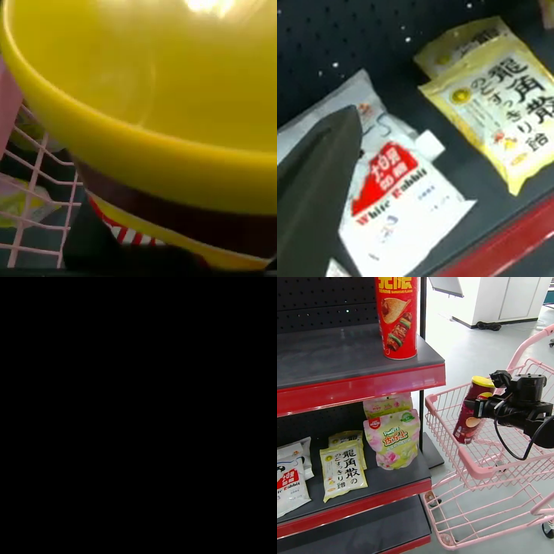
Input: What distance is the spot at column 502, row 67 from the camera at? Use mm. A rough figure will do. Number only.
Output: 607
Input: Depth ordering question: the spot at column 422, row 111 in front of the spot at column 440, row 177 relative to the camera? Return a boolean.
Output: false
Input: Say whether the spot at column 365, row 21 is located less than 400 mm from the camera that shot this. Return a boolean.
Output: false
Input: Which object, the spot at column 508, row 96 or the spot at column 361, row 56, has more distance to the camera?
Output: spot at column 361, row 56
